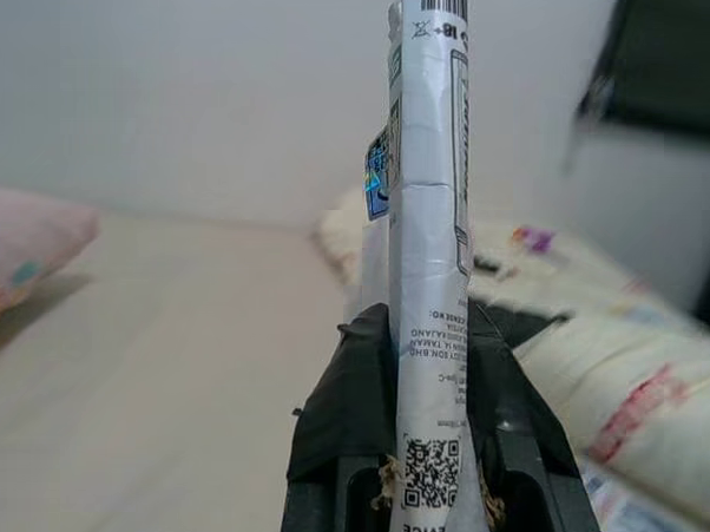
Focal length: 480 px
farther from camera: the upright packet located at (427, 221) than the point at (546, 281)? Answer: no
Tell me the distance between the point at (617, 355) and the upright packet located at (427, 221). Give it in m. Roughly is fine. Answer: 0.47 m
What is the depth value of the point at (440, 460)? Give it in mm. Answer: 70 mm
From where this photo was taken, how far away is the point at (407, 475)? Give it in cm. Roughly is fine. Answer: 7 cm
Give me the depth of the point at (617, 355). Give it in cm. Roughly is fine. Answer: 47 cm
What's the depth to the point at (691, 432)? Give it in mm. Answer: 412 mm
